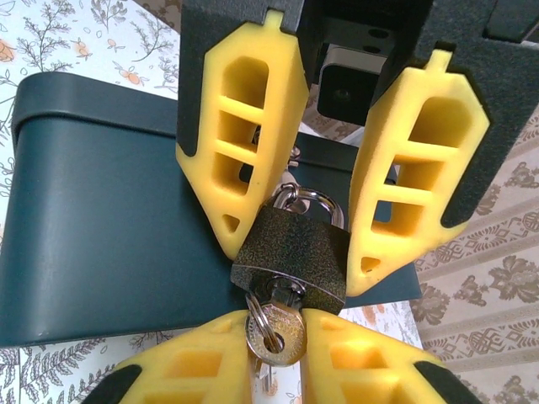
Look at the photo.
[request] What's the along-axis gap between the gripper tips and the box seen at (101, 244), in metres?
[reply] 0.007 m
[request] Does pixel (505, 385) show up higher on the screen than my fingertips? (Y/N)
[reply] N
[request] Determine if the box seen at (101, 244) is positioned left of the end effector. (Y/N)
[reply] Y
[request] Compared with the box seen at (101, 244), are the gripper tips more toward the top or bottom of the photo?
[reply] bottom
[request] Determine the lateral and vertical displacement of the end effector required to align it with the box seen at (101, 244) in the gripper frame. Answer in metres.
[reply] left by 0.048 m and up by 0.024 m
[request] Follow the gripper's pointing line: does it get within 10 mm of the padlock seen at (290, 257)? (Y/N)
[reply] N
